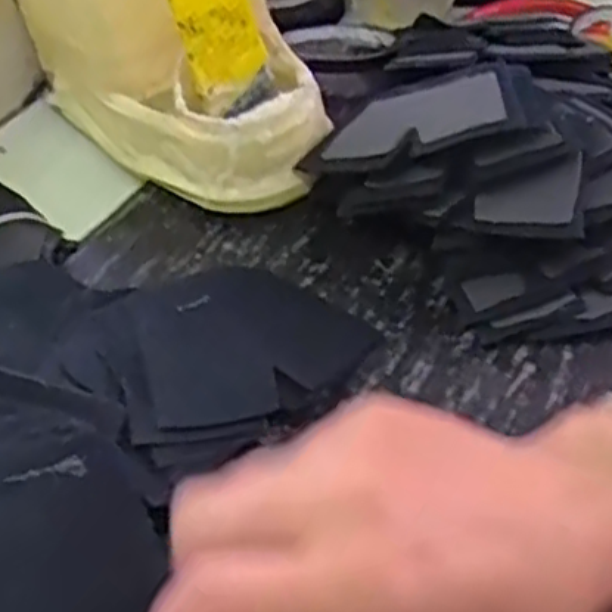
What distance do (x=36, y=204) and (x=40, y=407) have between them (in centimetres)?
19.8

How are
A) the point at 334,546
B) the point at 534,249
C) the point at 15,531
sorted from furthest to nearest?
the point at 534,249 > the point at 15,531 > the point at 334,546

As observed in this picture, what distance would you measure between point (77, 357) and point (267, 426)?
79 millimetres

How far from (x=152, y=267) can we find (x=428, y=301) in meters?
0.13

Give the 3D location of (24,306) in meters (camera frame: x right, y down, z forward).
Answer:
(-0.119, 0.000, 0.383)

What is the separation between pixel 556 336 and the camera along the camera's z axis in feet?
1.24

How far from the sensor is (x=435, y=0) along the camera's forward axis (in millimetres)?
578

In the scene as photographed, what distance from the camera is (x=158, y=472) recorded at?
32.5 cm

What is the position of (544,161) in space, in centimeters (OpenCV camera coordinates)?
(9.9, -6.0, 37.1)

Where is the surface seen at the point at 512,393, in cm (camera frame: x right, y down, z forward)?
(8.3, 3.5, 36.5)

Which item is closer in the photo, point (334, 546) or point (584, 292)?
point (334, 546)

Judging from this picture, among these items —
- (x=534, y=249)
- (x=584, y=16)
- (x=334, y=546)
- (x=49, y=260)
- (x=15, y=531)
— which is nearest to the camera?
(x=334, y=546)

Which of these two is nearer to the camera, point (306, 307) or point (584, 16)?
point (306, 307)

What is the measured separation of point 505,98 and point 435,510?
210 mm

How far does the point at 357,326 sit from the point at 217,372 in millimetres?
69

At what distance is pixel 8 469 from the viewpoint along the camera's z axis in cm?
30.0

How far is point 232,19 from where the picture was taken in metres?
0.42

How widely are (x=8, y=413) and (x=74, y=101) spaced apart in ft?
0.80

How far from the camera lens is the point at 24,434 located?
30.9 centimetres

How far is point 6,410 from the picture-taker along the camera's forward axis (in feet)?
1.04

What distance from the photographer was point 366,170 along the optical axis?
39.9 centimetres

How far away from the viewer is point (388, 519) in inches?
9.27

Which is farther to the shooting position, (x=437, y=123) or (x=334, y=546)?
(x=437, y=123)
